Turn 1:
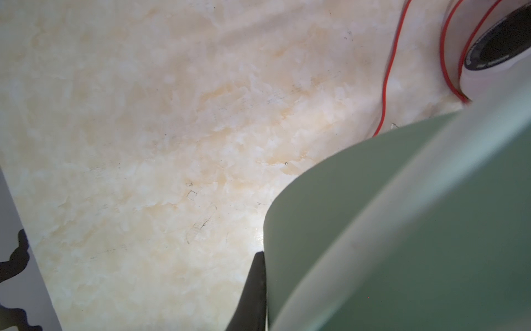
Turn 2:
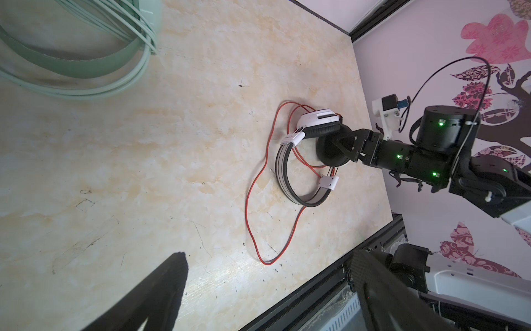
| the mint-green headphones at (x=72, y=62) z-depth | 8.5 inches |
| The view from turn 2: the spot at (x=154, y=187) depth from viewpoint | 10.6 inches |
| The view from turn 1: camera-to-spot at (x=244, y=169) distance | 10.3 inches |
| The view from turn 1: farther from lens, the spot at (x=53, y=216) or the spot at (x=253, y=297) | the spot at (x=53, y=216) |
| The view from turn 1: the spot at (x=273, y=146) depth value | 10.0 inches |
